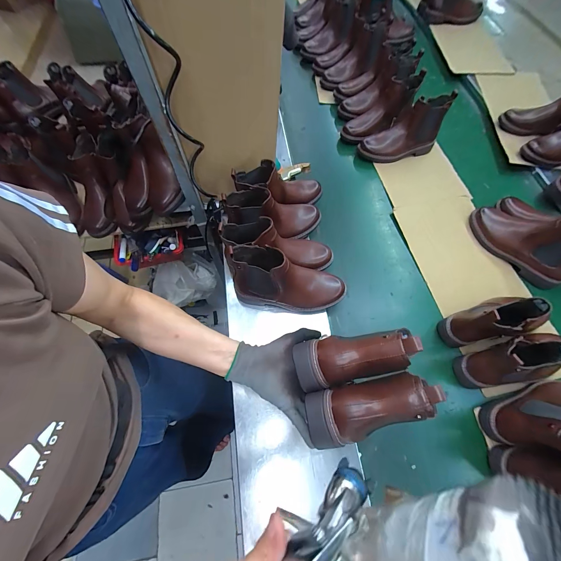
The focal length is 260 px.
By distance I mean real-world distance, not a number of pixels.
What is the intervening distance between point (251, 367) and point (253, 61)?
20.79 inches

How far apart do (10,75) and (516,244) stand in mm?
1696

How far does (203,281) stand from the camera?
3.297 feet

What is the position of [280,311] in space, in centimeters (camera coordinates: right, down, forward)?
(0.0, 7.3, 61.8)

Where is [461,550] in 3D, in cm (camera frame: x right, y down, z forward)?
(8.1, 12.1, 11.7)

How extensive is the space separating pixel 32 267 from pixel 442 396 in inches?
16.31

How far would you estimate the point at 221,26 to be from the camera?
1.299ft

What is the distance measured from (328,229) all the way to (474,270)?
17.13 inches

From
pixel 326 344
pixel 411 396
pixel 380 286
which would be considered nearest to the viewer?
pixel 411 396

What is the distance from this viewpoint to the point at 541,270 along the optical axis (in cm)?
66.3

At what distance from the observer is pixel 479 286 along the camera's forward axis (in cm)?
72.1

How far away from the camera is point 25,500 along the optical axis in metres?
0.198

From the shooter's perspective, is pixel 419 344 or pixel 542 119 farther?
pixel 542 119

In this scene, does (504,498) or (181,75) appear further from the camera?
(181,75)

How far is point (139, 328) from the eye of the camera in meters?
0.367

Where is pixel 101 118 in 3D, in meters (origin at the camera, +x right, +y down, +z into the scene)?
(-0.526, -0.476, 0.765)

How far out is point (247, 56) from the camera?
457 millimetres

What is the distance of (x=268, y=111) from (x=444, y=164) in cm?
62.6

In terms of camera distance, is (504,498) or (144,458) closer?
(504,498)

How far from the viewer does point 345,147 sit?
0.920 metres

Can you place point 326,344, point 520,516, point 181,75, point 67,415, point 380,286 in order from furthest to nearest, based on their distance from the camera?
point 380,286 > point 181,75 > point 326,344 > point 67,415 > point 520,516

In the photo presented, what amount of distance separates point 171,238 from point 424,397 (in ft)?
2.608

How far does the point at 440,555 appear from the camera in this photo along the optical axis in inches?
4.95
